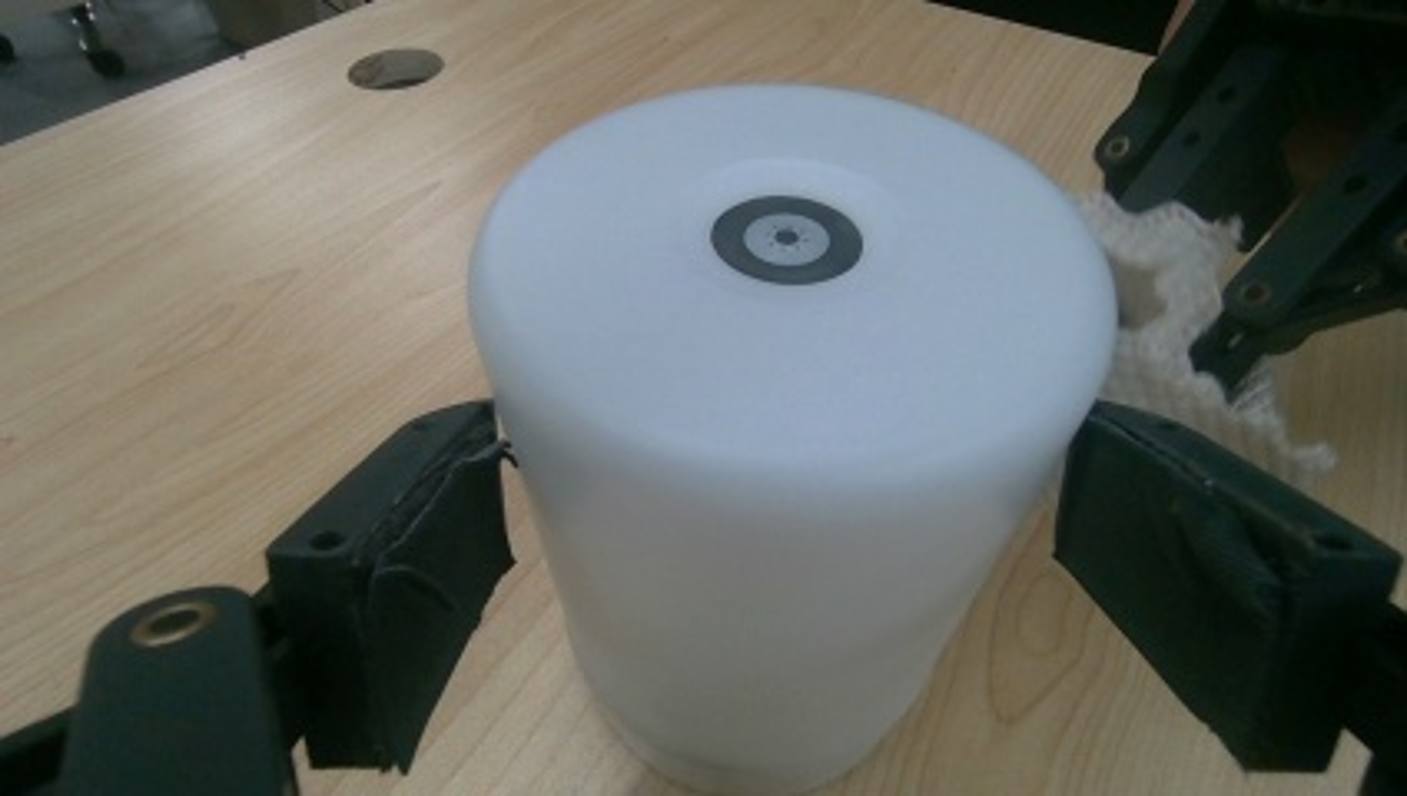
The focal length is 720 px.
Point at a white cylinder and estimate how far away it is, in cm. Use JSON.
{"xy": [791, 436], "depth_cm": 6.4}
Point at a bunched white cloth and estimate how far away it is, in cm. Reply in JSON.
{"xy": [1183, 306], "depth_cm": 13.5}
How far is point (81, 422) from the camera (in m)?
0.22
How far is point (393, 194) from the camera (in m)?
0.30
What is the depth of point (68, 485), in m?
0.21
